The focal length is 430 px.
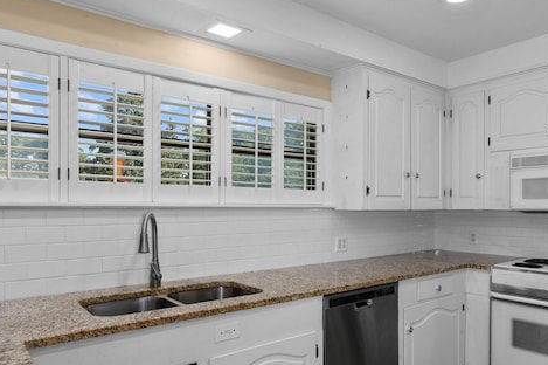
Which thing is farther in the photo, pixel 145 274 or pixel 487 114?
pixel 487 114

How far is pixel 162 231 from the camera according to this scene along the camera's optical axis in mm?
2367

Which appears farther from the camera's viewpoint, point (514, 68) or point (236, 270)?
point (514, 68)

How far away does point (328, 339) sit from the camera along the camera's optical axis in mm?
2183

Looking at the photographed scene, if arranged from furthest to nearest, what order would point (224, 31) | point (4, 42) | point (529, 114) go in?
1. point (529, 114)
2. point (224, 31)
3. point (4, 42)

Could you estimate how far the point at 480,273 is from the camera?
295 cm

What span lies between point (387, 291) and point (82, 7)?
2.19 meters

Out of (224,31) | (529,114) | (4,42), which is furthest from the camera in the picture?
(529,114)

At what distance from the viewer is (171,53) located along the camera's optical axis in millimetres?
2431

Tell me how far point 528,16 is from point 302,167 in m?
1.72

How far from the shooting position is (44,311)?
1736mm

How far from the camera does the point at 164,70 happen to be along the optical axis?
7.80 ft

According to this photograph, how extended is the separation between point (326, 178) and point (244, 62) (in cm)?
99

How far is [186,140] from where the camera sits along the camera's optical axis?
2.46 meters

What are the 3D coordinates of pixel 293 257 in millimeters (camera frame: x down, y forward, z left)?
(515, 2920, -137)

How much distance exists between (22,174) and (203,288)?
1.03 metres

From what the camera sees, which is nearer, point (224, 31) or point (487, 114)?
point (224, 31)

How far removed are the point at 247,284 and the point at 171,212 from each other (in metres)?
0.58

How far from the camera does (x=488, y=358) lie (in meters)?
2.84

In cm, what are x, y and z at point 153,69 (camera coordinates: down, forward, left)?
(-59, 234, 63)

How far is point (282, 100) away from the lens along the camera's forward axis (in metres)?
2.88

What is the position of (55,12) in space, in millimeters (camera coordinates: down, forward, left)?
(-786, 2100, 1012)

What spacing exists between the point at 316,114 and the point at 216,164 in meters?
0.92
